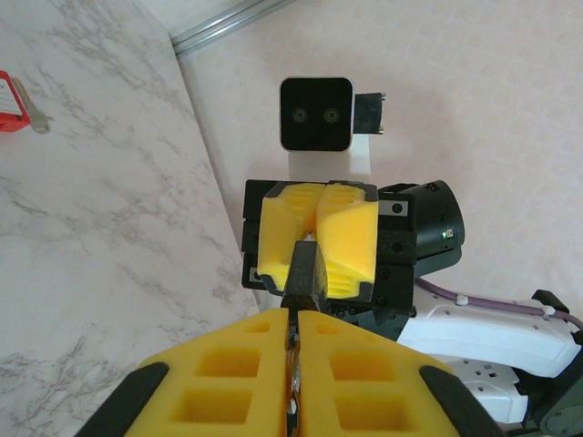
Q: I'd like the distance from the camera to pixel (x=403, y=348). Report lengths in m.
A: 0.072 meters
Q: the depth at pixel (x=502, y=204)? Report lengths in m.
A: 0.694 meters
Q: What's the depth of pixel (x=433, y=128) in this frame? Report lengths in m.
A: 0.729 meters
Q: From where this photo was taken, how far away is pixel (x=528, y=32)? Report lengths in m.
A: 0.706 meters
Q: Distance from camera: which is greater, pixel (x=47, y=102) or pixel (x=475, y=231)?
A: pixel (x=475, y=231)
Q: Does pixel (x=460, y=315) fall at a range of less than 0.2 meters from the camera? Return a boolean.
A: false
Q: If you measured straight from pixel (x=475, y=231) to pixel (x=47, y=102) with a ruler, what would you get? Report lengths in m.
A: 0.714 meters
